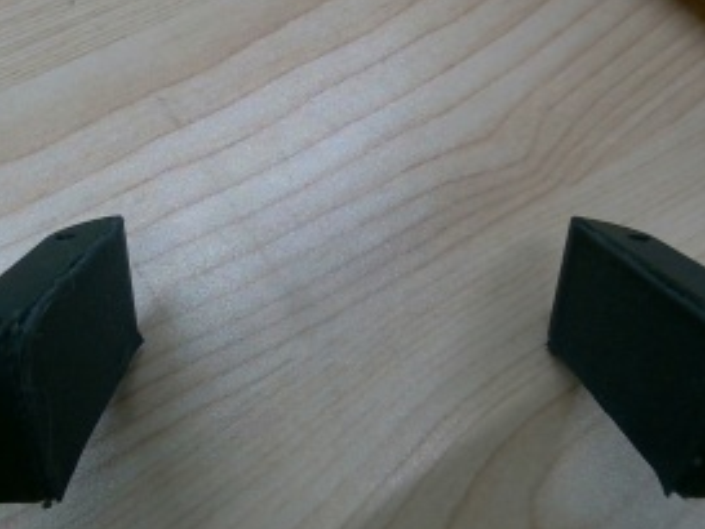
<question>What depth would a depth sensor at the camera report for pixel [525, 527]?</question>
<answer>Approximately 10.0 centimetres</answer>
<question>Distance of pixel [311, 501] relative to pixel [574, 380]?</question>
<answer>Approximately 5.5 centimetres</answer>
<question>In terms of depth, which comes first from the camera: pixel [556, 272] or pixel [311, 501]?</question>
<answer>Pixel [311, 501]</answer>
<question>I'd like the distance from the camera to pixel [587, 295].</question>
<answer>Approximately 9.3 centimetres</answer>
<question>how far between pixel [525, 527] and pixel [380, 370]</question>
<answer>Approximately 3.7 centimetres</answer>
